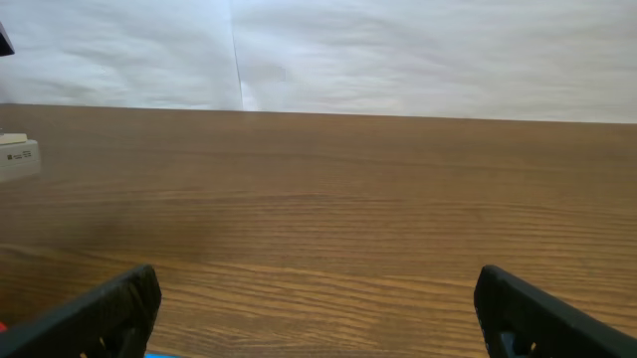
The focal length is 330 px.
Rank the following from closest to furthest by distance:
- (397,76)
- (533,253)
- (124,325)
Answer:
(124,325) → (533,253) → (397,76)

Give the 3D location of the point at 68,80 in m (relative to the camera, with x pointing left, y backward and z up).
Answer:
(0.506, -0.657, 0.209)

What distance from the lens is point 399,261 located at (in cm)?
32.9

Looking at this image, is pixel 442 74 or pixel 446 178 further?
pixel 442 74

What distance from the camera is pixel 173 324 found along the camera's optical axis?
270 millimetres

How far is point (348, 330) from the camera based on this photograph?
267mm

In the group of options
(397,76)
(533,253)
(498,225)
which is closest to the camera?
(533,253)

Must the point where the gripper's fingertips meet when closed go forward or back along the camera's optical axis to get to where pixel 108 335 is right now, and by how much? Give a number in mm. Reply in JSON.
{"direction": "back", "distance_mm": 20}

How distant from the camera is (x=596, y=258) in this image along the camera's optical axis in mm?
328

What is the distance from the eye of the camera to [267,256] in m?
0.336

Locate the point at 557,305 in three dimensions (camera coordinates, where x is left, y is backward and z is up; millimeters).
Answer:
(-54, -72, -28)

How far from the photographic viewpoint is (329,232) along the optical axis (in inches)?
14.35

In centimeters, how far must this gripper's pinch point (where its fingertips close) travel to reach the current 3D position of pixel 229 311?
21.3

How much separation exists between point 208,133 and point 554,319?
56.8 cm

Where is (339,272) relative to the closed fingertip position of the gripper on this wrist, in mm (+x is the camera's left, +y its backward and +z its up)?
(-22, -218, -58)

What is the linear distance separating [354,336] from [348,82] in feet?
1.487

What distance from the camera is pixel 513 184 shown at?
0.436 metres

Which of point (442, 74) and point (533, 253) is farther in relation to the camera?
point (442, 74)

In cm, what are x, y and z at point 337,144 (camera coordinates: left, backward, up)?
(-3.4, -53.1, 6.2)

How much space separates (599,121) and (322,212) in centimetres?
55.4

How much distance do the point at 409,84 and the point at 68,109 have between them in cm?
68.7

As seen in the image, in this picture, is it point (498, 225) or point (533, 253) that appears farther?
point (498, 225)

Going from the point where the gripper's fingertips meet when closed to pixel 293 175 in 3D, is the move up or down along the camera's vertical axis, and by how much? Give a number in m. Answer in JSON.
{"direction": "up", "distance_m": 0.040}

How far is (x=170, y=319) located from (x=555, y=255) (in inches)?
14.83

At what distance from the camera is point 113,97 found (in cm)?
66.8

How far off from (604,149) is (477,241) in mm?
340

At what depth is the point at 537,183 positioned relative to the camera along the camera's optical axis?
438mm
